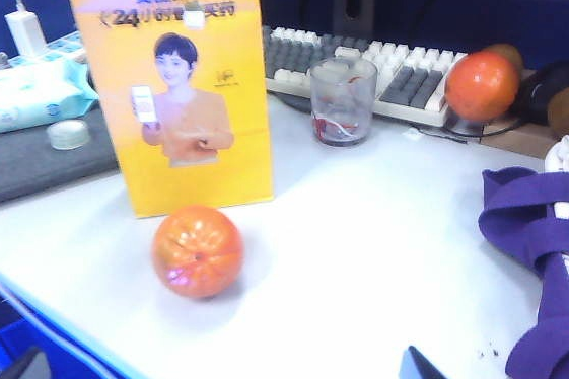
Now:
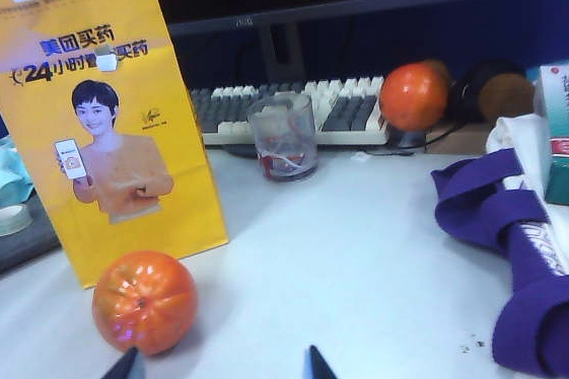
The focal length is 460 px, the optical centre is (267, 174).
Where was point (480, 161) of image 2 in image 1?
[536, 178]
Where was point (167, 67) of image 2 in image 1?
[250, 31]
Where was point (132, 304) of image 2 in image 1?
[189, 256]
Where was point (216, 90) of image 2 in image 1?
[277, 30]
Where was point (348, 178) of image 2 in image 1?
[397, 156]
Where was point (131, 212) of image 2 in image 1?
[190, 159]
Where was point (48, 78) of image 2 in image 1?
[134, 25]
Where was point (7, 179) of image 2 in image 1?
[69, 92]
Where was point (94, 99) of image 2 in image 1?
[175, 52]
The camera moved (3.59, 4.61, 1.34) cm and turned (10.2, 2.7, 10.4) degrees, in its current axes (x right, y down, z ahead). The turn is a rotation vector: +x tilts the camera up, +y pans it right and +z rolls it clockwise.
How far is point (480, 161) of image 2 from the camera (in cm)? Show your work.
In image 1: (536, 178)
Lens distortion: small
Without the rotation = (536, 178) rotated by (-10.2, -2.7, -10.4) degrees = (513, 213)
Disparity in y = 213 − 161 = 52 px
Pixels from centre = 213 − 174 = 39 px
Depth = (focal length × move down − pixels from centre × move ahead) / disparity = (460 × 4.61 − 39 × 1.34) / 52 = (2120.6 − 52.26) / 52 = 2068.34 / 52 = 39.8 cm
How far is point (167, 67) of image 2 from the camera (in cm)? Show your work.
In image 1: (250, 31)
Lens distortion: small
Without the rotation = (250, 31) rotated by (-10.2, -2.7, -10.4) degrees = (212, 123)
Disparity in y = 123 − 67 = 56 px
Pixels from centre = 123 − 174 = -51 px
Depth = (focal length × move down − pixels from centre × move ahead) / disparity = (460 × 4.61 − (-51) × 1.34) / 56 = (2120.6 − (-68.34)) / 56 = 2188.94 / 56 = 39.1 cm
